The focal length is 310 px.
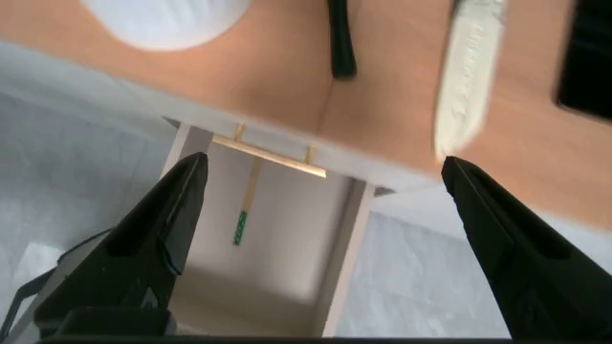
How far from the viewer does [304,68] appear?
0.935ft

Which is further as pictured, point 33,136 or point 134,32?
point 33,136

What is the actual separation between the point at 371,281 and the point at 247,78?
888 mm

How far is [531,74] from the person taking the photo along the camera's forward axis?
30.2 centimetres

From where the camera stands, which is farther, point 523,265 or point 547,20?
point 547,20

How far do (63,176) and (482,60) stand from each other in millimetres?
1190

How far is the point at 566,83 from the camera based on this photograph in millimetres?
304

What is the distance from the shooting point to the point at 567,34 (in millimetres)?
313

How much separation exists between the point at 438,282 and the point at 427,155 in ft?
2.905

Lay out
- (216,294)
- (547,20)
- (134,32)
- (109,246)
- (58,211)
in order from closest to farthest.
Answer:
1. (109,246)
2. (134,32)
3. (547,20)
4. (216,294)
5. (58,211)

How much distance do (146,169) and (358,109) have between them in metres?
0.937

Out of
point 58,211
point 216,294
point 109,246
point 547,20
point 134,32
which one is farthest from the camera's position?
point 58,211

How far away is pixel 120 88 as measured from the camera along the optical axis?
318 mm

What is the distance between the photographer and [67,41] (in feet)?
0.889

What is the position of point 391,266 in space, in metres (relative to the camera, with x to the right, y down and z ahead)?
(0.279, 0.306, 1.011)

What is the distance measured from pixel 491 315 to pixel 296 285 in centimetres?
76.6

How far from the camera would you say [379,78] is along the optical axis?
286mm

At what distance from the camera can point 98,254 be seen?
0.073m

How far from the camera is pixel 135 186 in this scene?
1016mm

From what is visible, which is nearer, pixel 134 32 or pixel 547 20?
pixel 134 32

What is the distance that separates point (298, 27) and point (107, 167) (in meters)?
0.973

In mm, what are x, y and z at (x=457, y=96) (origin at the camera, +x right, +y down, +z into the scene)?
(139, -70, 285)

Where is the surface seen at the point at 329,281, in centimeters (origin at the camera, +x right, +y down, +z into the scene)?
(4.5, 20.8, 59.1)
